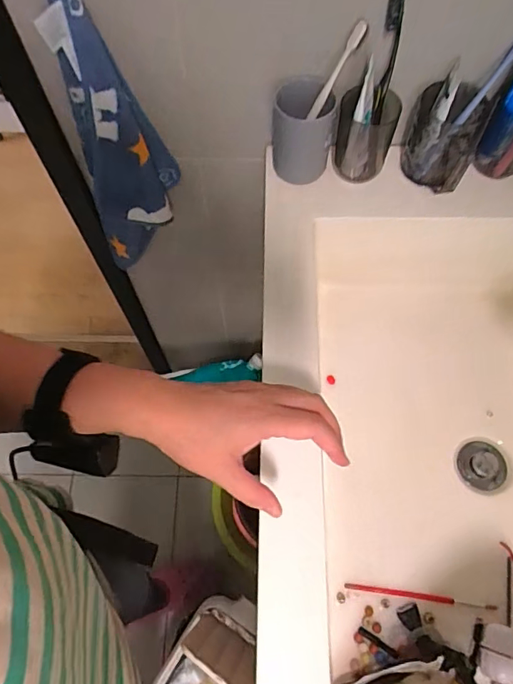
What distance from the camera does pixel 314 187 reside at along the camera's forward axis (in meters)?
0.64

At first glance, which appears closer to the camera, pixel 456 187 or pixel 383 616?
pixel 383 616

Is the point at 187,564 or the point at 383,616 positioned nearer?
the point at 383,616

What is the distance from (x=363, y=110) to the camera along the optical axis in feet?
1.77

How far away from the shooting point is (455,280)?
722 mm

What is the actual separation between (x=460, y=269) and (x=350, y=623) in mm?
499

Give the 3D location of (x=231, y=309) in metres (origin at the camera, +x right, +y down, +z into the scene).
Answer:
(-0.057, -0.075, 1.084)

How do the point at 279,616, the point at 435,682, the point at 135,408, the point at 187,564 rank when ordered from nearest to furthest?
the point at 135,408 → the point at 279,616 → the point at 435,682 → the point at 187,564

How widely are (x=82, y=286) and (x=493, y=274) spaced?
139.6 centimetres

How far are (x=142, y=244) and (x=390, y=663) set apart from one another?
26.43 inches

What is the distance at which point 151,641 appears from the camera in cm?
114.7

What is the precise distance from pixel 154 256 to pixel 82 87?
43.2 cm

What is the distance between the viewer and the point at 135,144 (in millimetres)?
621

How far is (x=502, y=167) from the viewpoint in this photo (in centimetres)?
62.6

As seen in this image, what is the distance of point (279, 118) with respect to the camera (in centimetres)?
55.6

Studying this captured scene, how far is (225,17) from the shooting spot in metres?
0.70

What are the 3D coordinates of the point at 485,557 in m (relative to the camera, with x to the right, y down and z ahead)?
(0.272, 0.255, 0.562)

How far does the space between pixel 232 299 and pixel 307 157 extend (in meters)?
0.49

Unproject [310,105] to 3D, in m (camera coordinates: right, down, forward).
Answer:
(0.066, -0.288, 0.577)

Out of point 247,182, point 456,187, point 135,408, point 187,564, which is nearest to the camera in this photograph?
point 135,408

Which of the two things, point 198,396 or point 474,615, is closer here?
point 198,396

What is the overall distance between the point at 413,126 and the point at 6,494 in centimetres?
59.8

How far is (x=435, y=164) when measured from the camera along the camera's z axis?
2.015 ft
